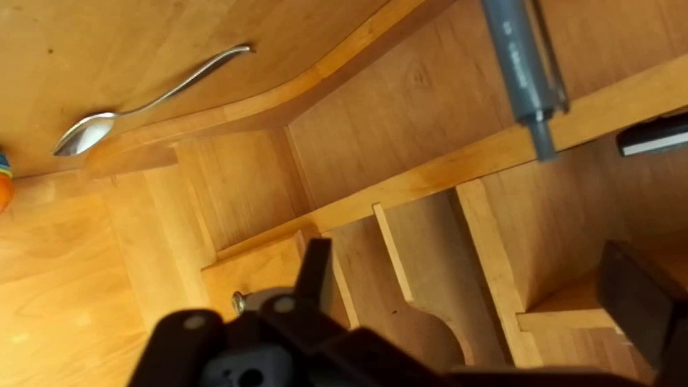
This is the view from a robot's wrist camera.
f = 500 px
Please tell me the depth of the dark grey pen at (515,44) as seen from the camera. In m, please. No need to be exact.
0.12 meters
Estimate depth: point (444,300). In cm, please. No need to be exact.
34 centimeters
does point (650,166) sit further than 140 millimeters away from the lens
Yes
